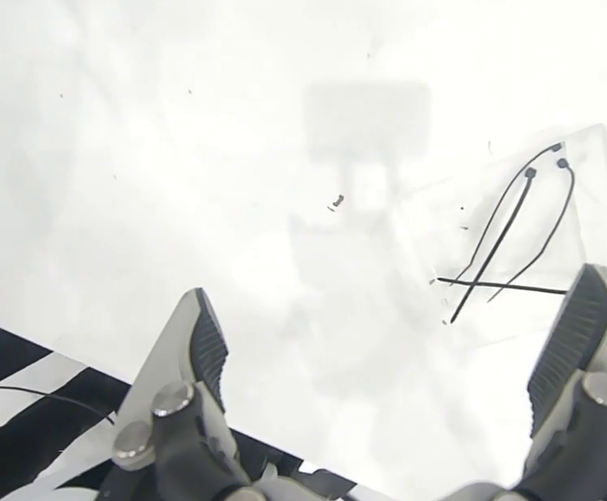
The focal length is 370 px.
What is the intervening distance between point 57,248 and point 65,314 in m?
0.051

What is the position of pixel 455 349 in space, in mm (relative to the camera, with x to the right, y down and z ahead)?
(99, 65, 218)

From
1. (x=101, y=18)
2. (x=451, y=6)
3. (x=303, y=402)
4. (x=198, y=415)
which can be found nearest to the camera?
(x=198, y=415)

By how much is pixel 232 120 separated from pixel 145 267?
0.117 m

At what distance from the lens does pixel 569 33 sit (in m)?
0.152

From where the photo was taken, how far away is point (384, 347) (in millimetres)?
233

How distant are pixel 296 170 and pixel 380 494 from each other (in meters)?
0.255

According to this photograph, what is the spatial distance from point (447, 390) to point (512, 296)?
81mm

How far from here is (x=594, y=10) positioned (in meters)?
0.147

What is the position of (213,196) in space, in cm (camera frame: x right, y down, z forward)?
(-5.0, -3.1, 23.6)

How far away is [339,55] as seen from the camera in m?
0.190

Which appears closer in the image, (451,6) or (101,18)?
(451,6)

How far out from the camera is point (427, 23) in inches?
6.77

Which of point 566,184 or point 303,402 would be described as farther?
point 303,402

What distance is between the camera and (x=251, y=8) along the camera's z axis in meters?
0.197

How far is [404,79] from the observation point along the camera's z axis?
0.182 m

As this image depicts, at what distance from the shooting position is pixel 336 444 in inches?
10.63

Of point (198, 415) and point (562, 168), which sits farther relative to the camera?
point (562, 168)

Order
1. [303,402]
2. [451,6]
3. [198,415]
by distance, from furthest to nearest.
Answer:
[303,402], [451,6], [198,415]

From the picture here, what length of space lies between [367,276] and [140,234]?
148 mm

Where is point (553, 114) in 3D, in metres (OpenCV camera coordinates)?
(0.127, -0.070, 0.163)

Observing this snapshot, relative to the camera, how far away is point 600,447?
0.183ft

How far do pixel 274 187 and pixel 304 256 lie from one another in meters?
0.045
